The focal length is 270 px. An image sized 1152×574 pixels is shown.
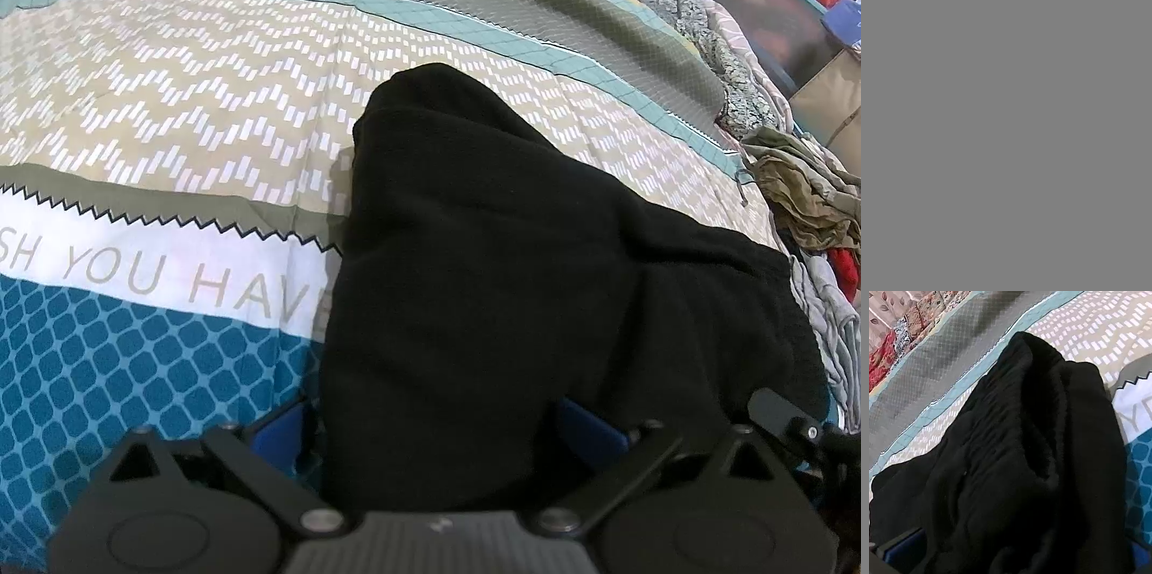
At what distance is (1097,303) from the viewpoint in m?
0.320

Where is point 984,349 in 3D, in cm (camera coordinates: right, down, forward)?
(-5.6, -18.0, 57.6)

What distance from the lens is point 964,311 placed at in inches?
25.10

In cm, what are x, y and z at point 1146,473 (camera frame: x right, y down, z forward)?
(7.2, 2.0, 13.2)

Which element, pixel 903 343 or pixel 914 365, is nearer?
pixel 914 365

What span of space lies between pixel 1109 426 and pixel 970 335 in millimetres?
584

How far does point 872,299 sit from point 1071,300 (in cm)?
122.9

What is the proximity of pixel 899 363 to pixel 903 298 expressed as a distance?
66.9 cm

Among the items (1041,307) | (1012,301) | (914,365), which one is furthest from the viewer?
(914,365)

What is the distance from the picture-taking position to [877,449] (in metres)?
0.756

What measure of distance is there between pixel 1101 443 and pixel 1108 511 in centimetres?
3.6

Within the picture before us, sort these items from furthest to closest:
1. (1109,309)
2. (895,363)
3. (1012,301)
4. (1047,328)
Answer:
1. (895,363)
2. (1012,301)
3. (1047,328)
4. (1109,309)

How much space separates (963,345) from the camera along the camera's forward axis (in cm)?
66.1

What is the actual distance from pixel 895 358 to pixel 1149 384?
1082 mm

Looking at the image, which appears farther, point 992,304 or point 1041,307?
point 992,304

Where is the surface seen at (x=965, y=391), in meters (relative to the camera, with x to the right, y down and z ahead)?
(-0.080, -0.073, 0.485)

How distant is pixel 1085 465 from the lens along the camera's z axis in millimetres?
120

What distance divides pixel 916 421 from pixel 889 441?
162 mm

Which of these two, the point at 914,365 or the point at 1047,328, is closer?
the point at 1047,328

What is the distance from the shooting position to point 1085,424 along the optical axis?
0.445 feet

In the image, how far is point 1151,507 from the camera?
119mm

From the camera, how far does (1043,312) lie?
0.432m

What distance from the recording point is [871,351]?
4.467 ft
